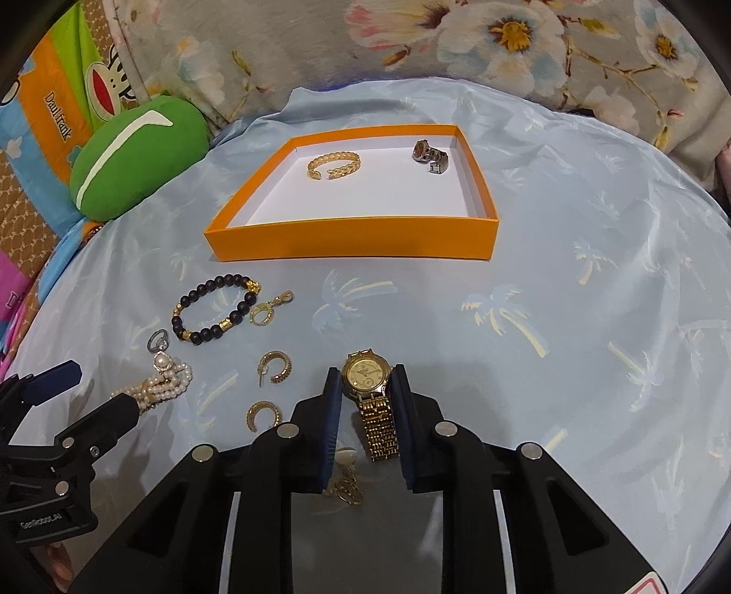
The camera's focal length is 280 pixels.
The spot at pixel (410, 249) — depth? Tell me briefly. About 17.3 cm from the camera.
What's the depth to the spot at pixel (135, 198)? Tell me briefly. Depth: 38.3 cm.
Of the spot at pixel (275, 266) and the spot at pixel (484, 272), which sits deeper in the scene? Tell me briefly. The spot at pixel (275, 266) lies farther out.
